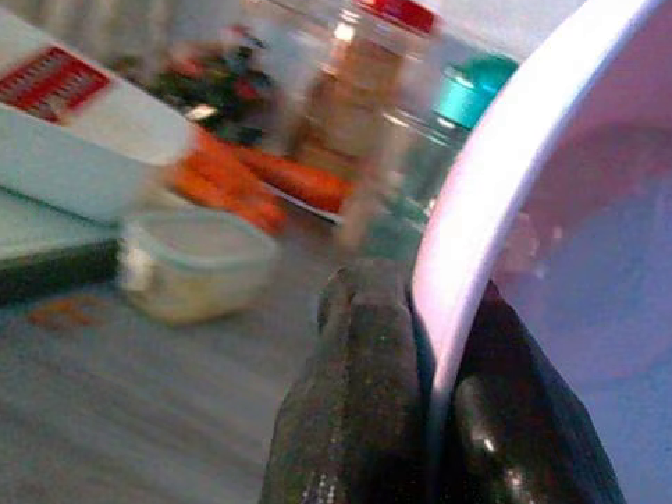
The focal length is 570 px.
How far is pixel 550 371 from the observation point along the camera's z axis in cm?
6.6

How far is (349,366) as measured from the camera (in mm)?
63

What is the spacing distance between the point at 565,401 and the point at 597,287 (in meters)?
0.078

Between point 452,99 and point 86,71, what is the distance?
25.5cm

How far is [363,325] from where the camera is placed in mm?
68

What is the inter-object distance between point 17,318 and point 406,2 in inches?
19.97

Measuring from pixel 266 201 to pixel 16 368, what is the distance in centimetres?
27.1

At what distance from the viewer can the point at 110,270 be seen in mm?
327

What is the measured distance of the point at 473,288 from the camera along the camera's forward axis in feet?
0.208

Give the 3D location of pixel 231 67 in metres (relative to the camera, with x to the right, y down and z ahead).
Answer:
(-0.113, -0.200, 0.615)

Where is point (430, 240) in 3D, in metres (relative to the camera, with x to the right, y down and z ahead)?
(0.014, -0.002, 0.082)

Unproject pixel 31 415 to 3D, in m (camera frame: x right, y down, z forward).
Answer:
(-0.118, 0.064, 0.221)

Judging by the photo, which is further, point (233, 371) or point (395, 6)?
point (395, 6)

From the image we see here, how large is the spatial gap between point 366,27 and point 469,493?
625mm

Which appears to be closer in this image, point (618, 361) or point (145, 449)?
point (618, 361)

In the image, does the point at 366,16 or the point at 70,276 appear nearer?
the point at 70,276

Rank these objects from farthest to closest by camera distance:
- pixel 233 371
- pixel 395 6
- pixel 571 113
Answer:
pixel 395 6
pixel 233 371
pixel 571 113

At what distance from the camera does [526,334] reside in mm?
70

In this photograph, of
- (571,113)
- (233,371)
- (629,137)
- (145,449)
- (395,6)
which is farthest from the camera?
(395,6)

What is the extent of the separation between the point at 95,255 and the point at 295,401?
284 millimetres

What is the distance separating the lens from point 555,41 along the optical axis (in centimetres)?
7.5

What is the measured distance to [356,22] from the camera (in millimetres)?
623

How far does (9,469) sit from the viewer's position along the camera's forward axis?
19.6cm
